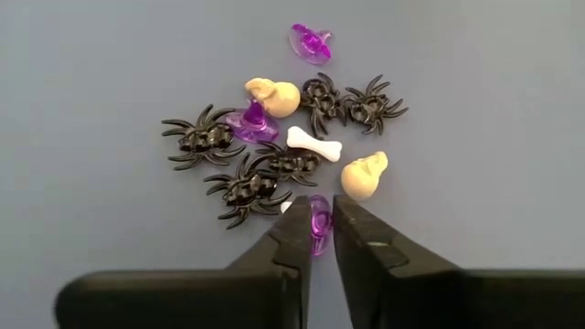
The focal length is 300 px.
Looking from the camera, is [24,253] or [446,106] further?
[446,106]

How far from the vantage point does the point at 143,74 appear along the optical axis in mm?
129

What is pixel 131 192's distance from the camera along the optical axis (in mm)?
113

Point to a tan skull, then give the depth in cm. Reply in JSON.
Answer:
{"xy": [364, 175], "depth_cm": 12.1}

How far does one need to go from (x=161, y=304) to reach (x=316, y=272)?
0.088 metres

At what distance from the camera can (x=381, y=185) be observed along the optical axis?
133mm

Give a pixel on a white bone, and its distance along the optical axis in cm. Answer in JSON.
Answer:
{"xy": [313, 143], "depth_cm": 12.8}

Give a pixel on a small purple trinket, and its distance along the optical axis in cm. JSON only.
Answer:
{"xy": [320, 224], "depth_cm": 12.0}

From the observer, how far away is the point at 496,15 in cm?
18.4

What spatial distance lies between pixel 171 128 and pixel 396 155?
0.101 meters

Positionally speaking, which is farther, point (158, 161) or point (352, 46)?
point (352, 46)

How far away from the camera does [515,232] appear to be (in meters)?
0.138

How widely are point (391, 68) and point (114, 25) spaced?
13.5 cm

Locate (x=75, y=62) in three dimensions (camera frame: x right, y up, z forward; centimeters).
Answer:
(-9.2, 4.3, 12.5)

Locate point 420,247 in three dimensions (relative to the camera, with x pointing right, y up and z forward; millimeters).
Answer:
(29, -19, 68)

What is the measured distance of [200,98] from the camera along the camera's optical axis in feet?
0.427

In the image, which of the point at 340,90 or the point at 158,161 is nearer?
the point at 158,161

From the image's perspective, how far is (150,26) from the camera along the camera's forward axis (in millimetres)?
137

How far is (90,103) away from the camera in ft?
0.396

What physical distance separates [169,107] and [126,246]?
0.189 ft
